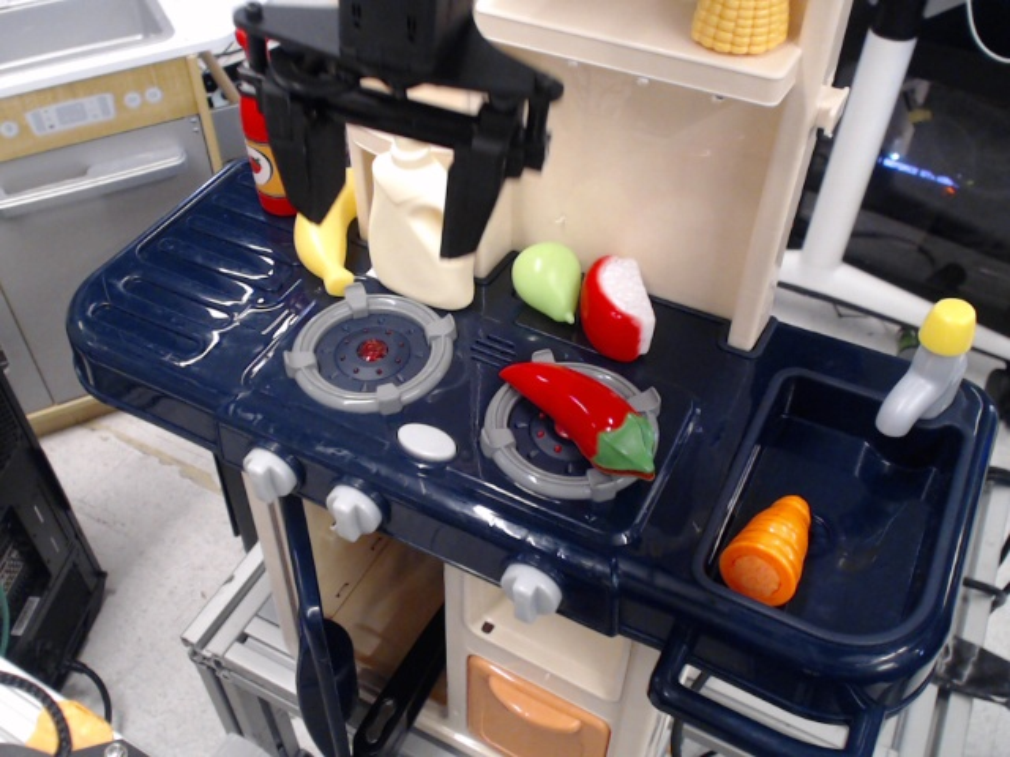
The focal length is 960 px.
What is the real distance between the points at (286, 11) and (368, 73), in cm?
3.9
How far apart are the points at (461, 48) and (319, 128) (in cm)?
5.6
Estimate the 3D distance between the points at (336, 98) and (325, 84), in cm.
0.7
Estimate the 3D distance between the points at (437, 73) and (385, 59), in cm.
1.6
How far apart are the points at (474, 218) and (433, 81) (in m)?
0.05
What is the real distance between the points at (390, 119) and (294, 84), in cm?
3.1
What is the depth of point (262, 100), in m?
0.30
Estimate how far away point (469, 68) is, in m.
0.28
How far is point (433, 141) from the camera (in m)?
0.30
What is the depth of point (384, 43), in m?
0.27
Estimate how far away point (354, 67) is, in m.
0.28
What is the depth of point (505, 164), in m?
0.30
